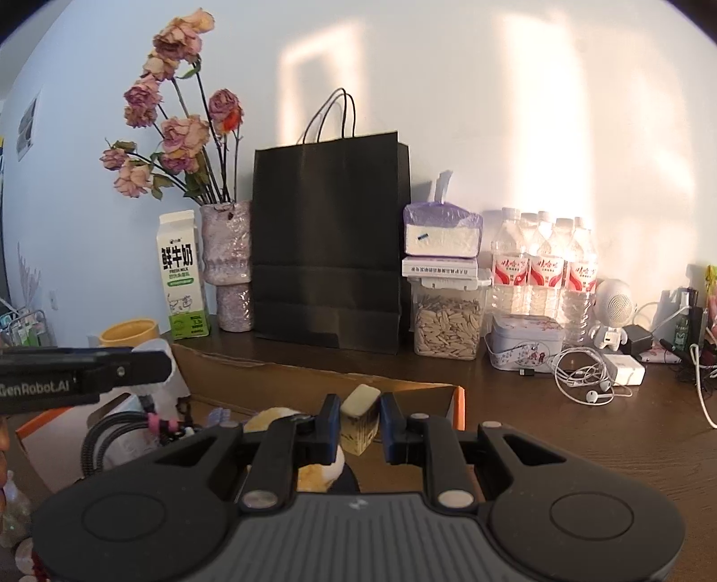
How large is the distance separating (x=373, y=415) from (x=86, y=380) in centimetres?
13.0

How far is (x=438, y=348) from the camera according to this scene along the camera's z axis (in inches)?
19.03

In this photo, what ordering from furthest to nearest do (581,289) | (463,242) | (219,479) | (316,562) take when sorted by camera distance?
(581,289) > (463,242) > (219,479) > (316,562)

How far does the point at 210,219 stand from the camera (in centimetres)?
52.5

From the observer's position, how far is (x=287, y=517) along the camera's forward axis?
0.165 feet

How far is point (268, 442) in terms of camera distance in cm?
7.8

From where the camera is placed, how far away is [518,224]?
1.570 feet

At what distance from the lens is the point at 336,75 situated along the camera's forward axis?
501 mm

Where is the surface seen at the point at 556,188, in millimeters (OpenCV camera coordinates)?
(332, -228, 459)

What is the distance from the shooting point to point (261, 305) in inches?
22.39

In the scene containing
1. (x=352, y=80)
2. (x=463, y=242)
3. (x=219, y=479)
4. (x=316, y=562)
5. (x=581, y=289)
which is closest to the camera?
(x=316, y=562)

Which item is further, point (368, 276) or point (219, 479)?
point (368, 276)

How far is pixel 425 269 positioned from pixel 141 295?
831 mm

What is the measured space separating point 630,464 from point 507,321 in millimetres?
275

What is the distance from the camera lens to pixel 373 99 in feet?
1.641

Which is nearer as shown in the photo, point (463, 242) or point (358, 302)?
point (463, 242)

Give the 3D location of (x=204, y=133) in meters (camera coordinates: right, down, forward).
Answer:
(-0.251, -0.306, 0.432)

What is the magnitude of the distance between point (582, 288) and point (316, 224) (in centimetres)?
44.2

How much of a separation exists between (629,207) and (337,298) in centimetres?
54.9

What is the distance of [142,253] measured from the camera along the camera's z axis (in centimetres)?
77.8

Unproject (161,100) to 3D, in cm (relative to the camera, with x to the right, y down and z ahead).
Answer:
(-32.9, -36.9, 38.4)

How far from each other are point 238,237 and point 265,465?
543 mm

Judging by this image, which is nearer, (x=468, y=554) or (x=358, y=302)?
(x=468, y=554)
